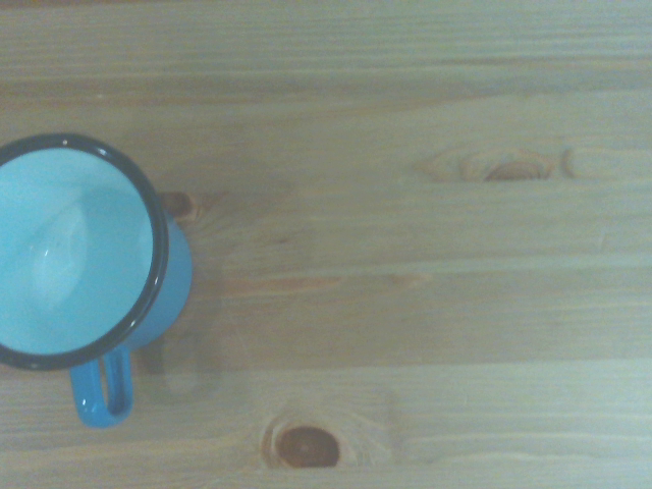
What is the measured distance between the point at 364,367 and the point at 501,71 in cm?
17.5

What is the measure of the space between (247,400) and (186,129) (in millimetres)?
145

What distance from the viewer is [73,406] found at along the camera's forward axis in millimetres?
308

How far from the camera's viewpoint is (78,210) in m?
0.302

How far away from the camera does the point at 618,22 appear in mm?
339

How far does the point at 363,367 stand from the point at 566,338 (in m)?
0.104

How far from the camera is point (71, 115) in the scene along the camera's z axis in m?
0.330

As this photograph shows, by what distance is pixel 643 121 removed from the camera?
13.04 inches

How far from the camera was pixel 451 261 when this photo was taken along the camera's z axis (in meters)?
0.320

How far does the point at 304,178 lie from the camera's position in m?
0.326

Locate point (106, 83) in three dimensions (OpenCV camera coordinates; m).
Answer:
(-0.116, -0.091, 0.333)

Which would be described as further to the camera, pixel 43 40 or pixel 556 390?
pixel 43 40

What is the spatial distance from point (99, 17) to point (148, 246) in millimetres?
132

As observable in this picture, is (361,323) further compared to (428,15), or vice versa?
(428,15)

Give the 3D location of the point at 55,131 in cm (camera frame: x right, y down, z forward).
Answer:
(-14.1, -6.3, 32.8)

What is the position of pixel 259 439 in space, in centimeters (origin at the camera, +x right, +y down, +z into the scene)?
(-3.2, 9.3, 30.7)

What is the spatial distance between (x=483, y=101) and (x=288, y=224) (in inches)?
4.88

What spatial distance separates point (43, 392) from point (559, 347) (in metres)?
0.260

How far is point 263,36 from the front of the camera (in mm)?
337

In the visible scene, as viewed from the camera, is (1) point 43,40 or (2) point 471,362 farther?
(1) point 43,40

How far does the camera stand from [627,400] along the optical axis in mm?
311
